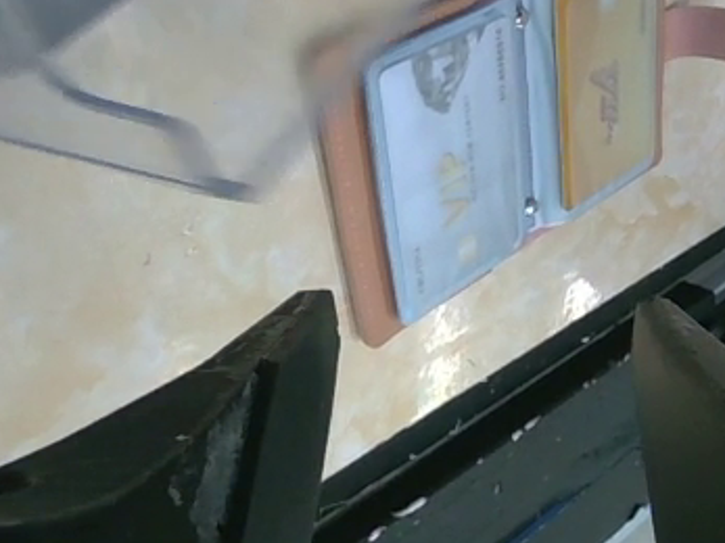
Please estimate how far the spot at pixel <521, 46> lies from the spot at pixel <617, 450>.
1) 24.3 centimetres
2) 14.3 centimetres
Answer:
1) 24.3 centimetres
Determine the distance from the spot at pixel <153, 429> to the spot at pixel <682, 134>.
1) 55.0 centimetres
2) 88.5 centimetres
3) 142.6 centimetres
4) 34.1 centimetres
Answer:
4) 34.1 centimetres
Guess how far the spot at pixel <713, 364> is from the lens.
1) 10.5 centimetres
2) 22.2 centimetres
Answer:
1) 10.5 centimetres
As seen in the photo, which lies farther from the camera: the spot at pixel <153, 429> or the spot at pixel <682, 134>?
1) the spot at pixel <153, 429>
2) the spot at pixel <682, 134>
Answer:
2) the spot at pixel <682, 134>
